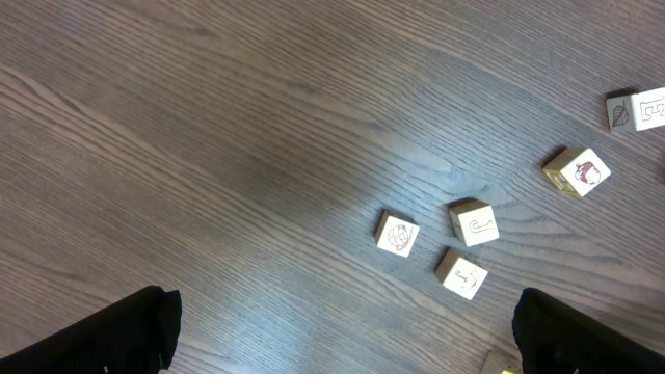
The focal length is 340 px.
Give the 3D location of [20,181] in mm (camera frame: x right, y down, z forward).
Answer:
(-319, -7, 340)

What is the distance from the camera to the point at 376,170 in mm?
319

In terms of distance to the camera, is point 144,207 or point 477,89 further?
point 144,207

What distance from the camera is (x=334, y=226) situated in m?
0.327

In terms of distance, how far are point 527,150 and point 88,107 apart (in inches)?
16.54

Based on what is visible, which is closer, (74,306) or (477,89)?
(477,89)

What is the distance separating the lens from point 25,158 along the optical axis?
33.6cm

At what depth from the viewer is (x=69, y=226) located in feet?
1.124

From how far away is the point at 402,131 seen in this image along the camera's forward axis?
313mm

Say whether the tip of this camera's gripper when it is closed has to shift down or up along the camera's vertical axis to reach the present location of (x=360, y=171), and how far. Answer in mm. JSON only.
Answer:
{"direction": "up", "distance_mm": 49}

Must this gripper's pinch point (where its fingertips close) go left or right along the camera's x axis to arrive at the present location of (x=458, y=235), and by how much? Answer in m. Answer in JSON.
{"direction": "right", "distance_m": 0.115}

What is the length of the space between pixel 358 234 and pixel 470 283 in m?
0.108

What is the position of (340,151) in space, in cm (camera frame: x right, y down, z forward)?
(0.5, -3.4, 31.8)

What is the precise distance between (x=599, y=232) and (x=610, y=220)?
0.015 metres

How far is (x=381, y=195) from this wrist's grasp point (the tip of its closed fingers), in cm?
23.2

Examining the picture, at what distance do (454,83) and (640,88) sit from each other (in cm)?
16.4

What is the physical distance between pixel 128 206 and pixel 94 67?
5.42 inches

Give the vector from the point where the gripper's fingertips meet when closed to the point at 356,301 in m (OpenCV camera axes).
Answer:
(0.023, 0.080, 0.240)

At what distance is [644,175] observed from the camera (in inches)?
12.10

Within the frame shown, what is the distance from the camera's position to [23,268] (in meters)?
0.351

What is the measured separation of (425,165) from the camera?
0.316m

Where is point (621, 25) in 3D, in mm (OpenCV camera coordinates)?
(252, -142, 293)

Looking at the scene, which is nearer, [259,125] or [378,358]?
[259,125]

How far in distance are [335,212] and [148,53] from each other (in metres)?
0.232

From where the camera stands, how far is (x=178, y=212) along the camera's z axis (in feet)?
1.096
